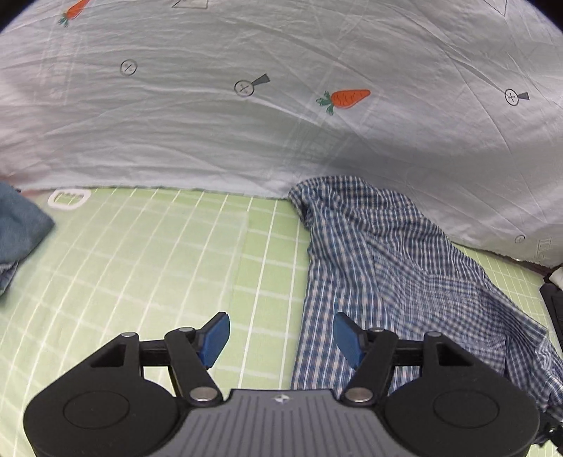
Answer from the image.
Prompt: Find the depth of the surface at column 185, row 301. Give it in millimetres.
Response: Looks like 271 mm.

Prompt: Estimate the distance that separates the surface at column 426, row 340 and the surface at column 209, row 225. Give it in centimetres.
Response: That's roughly 31.2 cm.

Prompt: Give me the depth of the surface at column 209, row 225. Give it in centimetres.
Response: The camera is 34.7 cm from the surface at column 209, row 225.

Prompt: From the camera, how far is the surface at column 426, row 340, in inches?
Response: I'd say 3.4 in.

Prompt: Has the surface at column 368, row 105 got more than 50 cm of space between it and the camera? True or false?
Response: false

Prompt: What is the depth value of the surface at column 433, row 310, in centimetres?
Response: 31.3 cm from the camera.

